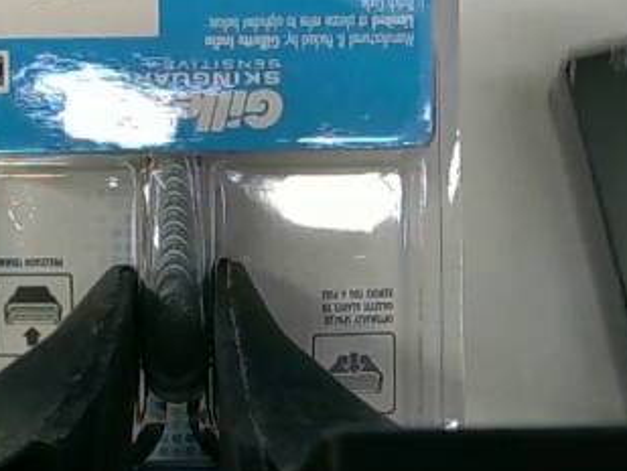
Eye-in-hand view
which of the spot at [386, 400] and the spot at [183, 311] does the camera see from farther away
Answer in a sentence.
Answer: The more distant is the spot at [386, 400].
Find the distance between the spot at [53, 29] and the camera. I need it in inches. Tell me briefly.
Answer: Close to 5.0 inches.
whether the spot at [536, 287] is farther from the viewer than the spot at [354, 323]
Answer yes or no.
Answer: yes
Depth reading at the spot at [220, 33] (inches)? Tell me briefly.
Answer: Estimated at 5.1 inches.
